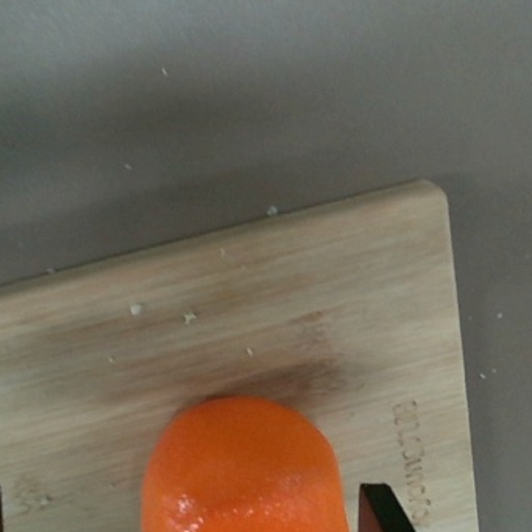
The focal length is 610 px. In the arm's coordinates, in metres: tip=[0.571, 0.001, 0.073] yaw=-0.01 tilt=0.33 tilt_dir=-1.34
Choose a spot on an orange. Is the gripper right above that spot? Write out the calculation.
Orange: at (244, 518)
Spot straight below the gripper: (177, 369)
Error right in the picture ≈ 0.018 m
Error up in the picture ≈ -0.020 m
Picture right, in the arm's axes = (cos(yaw), sin(yaw)) = (cos(-0.01), sin(-0.01)) = (1.000, -0.010)
Picture up, in the arm's axes = (-sin(yaw), cos(yaw)) = (0.010, 1.000)
Move = error right × picture right + error up × picture up = 0.018 × (1.000, -0.010) + (-0.020) × (0.010, 1.000) = (0.018, -0.020) m
Target = tip + move = (0.571, 0.001) + (0.018, -0.020) = (0.589, -0.019) m
Length of the move = √(0.018² + (-0.020)²) = 0.027 m
Lined up (within 0.02 m)? 0.027 ≥ 0.02, so no
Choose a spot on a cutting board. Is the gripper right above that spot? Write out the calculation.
Cutting board: at (39, 387)
Spot straight below the gripper: (177, 369)
Error right in the picture ≈ -0.051 m
Error up in the picture ≈ -0.005 m
Picture right, in the arm's axes = (cos(yaw), sin(yaw)) = (cos(-0.01), sin(-0.01)) = (1.000, -0.010)
Picture up, in the arm's axes = (-sin(yaw), cos(yaw)) = (0.010, 1.000)
Move = error right × picture right + error up × picture up = -0.051 × (1.000, -0.010) + (-0.005) × (0.010, 1.000) = (-0.051, -0.004) m
Target = tip + move = (0.571, 0.001) + (-0.051, -0.004) = (0.520, -0.003) m
Length of the move = √((-0.051)² + (-0.004)²) = 0.051 m
Lined up (within 0.02 m)? 0.051 ≥ 0.02, so no
